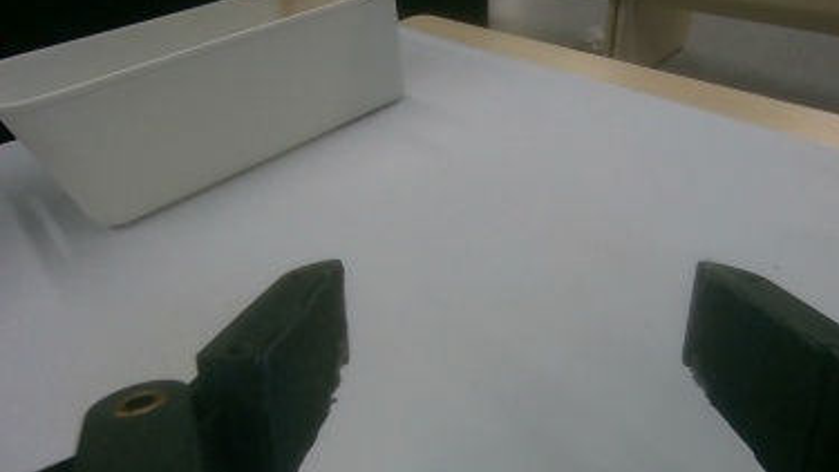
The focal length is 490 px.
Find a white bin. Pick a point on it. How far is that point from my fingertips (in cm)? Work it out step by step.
Where the fingertips would meet: pixel (511, 285), depth ≈ 11.2 cm
White bin: pixel (148, 106), depth ≈ 30.2 cm
Forward = object depth − fingertip depth = 30.2 − 11.2 = 19.0 cm
Right of the fingertips ≈ -21.2 cm
Down from the fingertips ≈ -10.1 cm
Total distance = √(forward² + right² + down²) = √(19.0² + (-21.2)² + (-10.1)²) = 30.2 cm
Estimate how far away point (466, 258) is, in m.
0.284
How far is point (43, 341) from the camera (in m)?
0.262
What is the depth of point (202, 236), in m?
0.318
